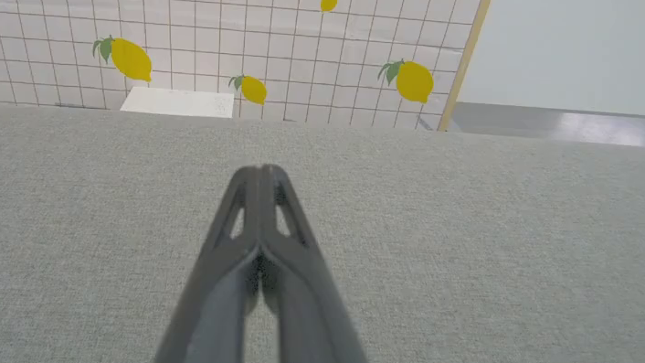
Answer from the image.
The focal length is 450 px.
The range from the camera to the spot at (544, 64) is 1176 mm.
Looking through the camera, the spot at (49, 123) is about 376 mm away.
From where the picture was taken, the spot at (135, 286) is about 244 mm away.
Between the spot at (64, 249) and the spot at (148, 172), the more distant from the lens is the spot at (148, 172).
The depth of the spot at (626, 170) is 460 mm.
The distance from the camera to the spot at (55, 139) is 354 mm.
